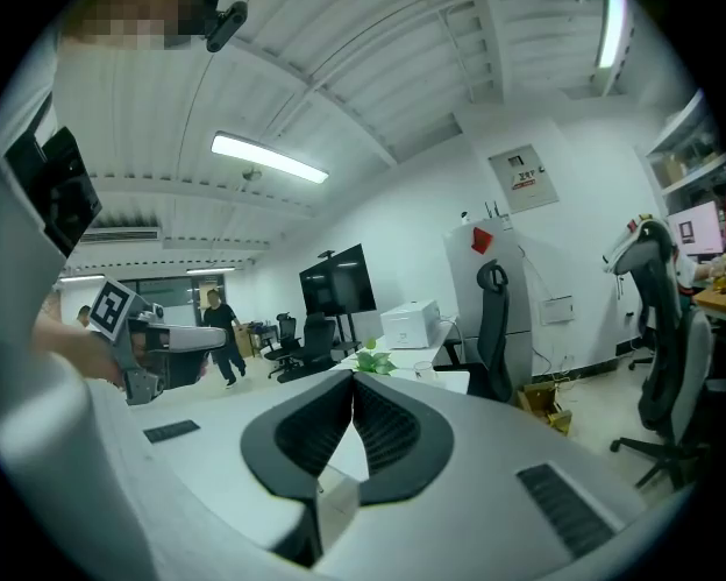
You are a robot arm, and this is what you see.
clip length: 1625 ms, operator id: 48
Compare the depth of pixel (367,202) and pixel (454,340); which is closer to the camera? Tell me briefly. Pretty sure it's pixel (454,340).
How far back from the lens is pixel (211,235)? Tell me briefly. 2.74 m, roughly.
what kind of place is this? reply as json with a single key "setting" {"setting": "indoor office or workshop"}
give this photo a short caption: robot gripper in a white office
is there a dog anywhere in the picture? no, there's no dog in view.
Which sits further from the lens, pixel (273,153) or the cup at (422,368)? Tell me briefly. I think pixel (273,153).
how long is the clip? the clip is 1625 ms long.
